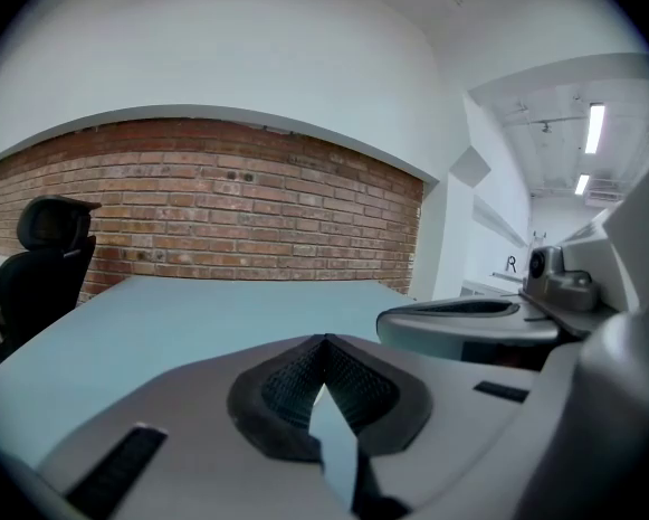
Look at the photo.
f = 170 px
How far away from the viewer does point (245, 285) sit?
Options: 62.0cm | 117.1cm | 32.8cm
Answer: 62.0cm
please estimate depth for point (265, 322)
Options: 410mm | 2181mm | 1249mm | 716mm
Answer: 410mm
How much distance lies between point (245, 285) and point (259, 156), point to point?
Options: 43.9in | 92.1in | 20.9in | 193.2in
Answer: 20.9in
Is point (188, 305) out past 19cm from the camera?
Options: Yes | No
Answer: Yes
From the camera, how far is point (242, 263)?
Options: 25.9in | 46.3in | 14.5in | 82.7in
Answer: 25.9in
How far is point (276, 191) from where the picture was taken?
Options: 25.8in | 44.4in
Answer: 25.8in
